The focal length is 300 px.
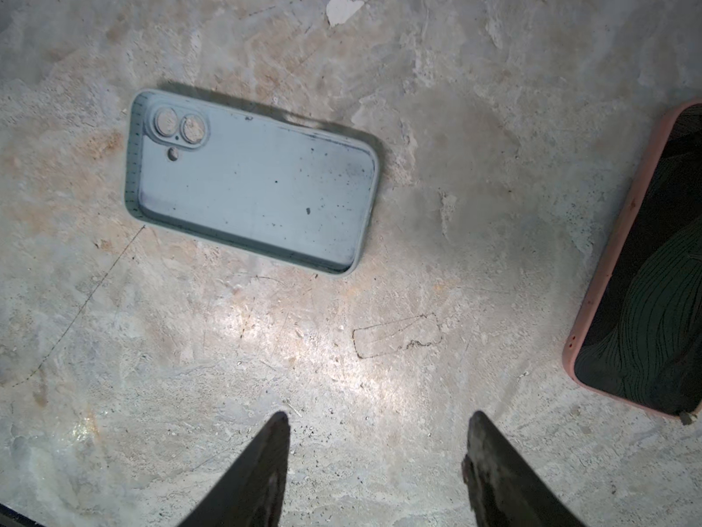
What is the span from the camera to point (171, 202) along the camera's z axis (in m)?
0.20

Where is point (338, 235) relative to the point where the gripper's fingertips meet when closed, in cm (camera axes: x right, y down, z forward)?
(-1.4, -6.5, 8.6)

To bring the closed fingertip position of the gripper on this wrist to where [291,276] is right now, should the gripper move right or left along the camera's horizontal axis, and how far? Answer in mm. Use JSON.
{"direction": "left", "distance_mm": 43}

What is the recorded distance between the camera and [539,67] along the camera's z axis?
5.87 inches

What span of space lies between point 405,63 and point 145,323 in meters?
0.23

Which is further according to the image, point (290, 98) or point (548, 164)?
point (290, 98)

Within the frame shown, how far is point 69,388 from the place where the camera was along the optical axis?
230mm

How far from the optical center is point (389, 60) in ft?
0.54

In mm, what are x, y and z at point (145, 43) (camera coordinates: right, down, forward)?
(-122, -124, 188)

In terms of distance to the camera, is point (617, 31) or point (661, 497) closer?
point (617, 31)

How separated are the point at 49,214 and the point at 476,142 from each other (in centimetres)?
27.7

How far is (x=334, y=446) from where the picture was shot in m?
0.20

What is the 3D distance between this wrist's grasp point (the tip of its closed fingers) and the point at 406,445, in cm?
11.7

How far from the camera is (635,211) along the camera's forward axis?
0.459ft

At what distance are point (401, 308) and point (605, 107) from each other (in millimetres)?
151

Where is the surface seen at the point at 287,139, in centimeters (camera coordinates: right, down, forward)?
(-3.6, -6.9, 17.8)

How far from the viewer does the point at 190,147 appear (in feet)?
0.62

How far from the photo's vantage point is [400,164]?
169mm

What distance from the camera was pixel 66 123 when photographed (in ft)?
0.67

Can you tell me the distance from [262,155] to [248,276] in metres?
0.07

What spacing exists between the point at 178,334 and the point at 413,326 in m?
0.16

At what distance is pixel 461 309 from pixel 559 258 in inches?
2.42

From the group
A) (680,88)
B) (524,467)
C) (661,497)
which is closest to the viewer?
(524,467)

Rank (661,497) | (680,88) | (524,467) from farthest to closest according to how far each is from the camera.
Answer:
1. (661,497)
2. (680,88)
3. (524,467)

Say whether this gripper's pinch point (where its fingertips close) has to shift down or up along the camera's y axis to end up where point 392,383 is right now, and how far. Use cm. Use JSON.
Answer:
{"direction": "down", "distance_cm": 2.2}

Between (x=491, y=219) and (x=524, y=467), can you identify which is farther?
(x=491, y=219)

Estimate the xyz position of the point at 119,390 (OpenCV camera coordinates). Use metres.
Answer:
(-0.160, 0.083, 0.223)
